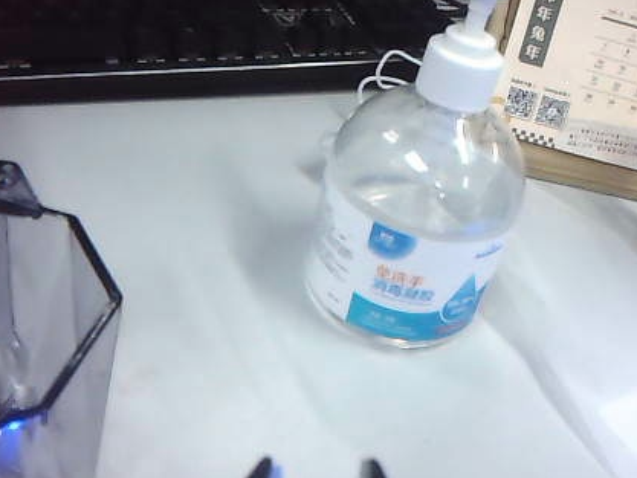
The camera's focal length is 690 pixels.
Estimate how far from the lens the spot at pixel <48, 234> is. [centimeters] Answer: 18.6
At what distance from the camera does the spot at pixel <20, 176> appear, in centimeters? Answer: 19.8
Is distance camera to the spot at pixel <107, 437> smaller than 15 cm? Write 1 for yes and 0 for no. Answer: 0
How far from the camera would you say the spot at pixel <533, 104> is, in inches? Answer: 16.5
